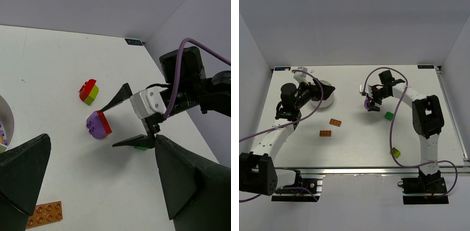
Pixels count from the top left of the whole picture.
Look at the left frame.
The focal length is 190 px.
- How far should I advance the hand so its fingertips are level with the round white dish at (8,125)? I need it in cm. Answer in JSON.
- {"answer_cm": 9.7}
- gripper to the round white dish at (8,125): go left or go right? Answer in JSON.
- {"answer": "left"}
